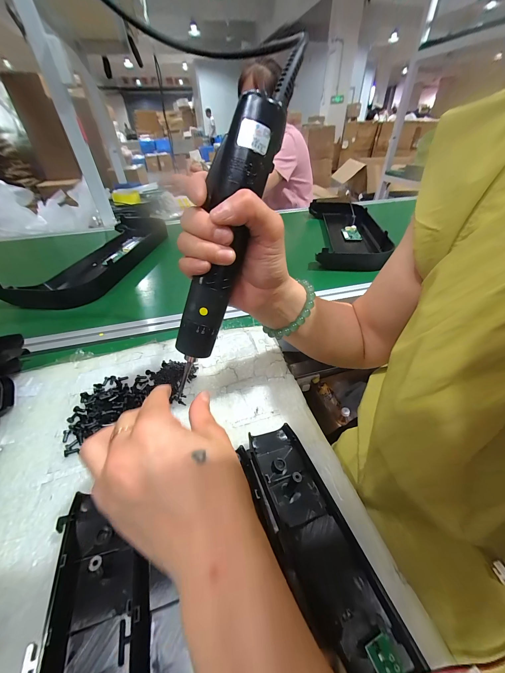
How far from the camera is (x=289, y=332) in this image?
0.851 feet

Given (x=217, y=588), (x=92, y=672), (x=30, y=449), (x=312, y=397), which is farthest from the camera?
(x=312, y=397)

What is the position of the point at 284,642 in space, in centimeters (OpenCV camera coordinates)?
(1.2, 11.6, 9.4)

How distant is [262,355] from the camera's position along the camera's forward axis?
364mm

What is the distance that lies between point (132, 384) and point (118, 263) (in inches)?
14.36

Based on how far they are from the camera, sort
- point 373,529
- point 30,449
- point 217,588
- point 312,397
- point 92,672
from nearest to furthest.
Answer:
point 217,588 → point 92,672 → point 373,529 → point 30,449 → point 312,397

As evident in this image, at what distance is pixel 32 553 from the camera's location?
0.650 feet

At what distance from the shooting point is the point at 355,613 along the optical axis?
0.563ft

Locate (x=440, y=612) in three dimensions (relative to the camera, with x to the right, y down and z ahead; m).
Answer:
(0.136, 0.200, 0.178)

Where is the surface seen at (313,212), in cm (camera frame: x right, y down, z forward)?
(22.1, -45.4, 89.9)

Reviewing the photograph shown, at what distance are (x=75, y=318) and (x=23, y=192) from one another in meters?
1.761

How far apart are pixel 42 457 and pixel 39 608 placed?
12.5cm

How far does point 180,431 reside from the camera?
14.7 cm

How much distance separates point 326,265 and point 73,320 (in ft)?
1.770

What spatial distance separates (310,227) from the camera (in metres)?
0.936

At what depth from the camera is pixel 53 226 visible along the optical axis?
5.130ft

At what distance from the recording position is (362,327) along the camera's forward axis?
0.312 meters

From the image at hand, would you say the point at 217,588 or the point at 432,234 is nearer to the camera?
the point at 217,588

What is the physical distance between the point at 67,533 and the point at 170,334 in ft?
0.916

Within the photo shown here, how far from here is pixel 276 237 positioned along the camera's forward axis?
0.613 ft

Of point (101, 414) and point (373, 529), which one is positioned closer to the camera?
point (373, 529)

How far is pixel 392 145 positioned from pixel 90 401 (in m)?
2.502

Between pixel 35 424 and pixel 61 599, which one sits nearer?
pixel 61 599
